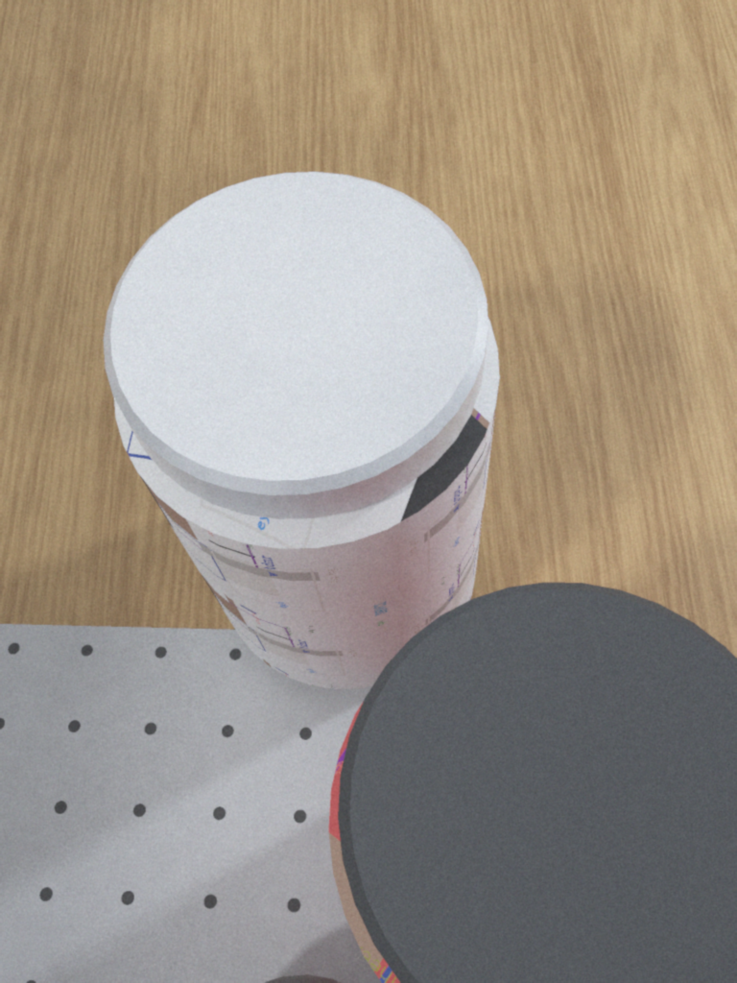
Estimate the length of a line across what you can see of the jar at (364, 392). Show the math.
Real size ≈ 7.8 cm
Edges: (165, 517), (486, 317)
Apparent size = √((486 − 165)² + (517 − 317)²) = 378 px
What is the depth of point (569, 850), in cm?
14.3
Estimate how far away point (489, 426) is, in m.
0.20
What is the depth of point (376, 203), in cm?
20.0
